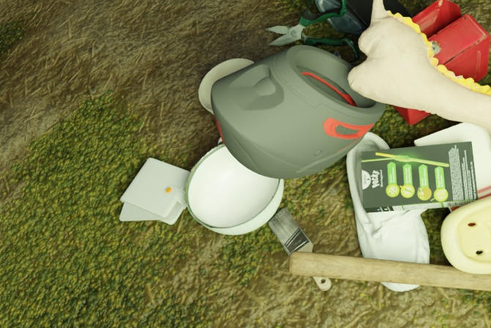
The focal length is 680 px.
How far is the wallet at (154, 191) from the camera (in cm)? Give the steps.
Edge pixels: (120, 198), (185, 198)
Actual size across the line of sight ≈ 10.6 cm
Size in pixels = 185 - 120 = 65 px
Distance = focal length * actual size / size in pixels = 680 * 10.6 / 65 = 110.9 cm
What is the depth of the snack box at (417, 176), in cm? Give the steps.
Edge pixels: (359, 183), (475, 173)
Actual size across the line of sight ≈ 15.5 cm
Size in pixels = sqrt((475 - 359)^2 + (183 - 173)^2) = 116 px
Distance = focal length * actual size / size in pixels = 680 * 15.5 / 116 = 90.9 cm
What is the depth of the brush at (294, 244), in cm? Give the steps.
Edge pixels: (274, 214), (329, 289)
Actual size across the line of sight ≈ 13.5 cm
Size in pixels = sqrt((329 - 274)^2 + (289 - 214)^2) = 93 px
Distance = focal length * actual size / size in pixels = 680 * 13.5 / 93 = 98.7 cm
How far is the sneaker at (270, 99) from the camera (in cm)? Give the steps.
Edge pixels: (203, 99), (356, 99)
Actual size across the line of sight ≈ 25.0 cm
Size in pixels = 356 - 203 = 153 px
Distance = focal length * actual size / size in pixels = 680 * 25.0 / 153 = 111.1 cm
